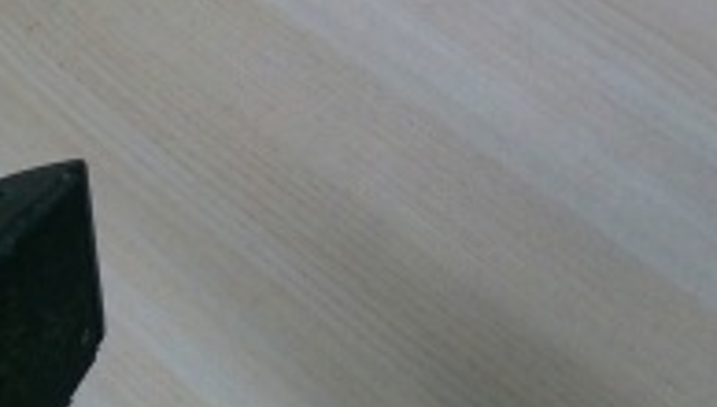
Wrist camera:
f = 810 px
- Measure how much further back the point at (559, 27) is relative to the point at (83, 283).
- By about 3.8 in.
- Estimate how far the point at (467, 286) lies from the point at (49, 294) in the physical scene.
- 4.2 in or so.
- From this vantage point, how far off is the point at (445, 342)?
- Roughly 6.8 in from the viewpoint.
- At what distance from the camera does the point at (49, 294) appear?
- Its depth is about 3.3 in.
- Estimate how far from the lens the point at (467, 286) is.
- It's roughly 6.9 in from the lens.
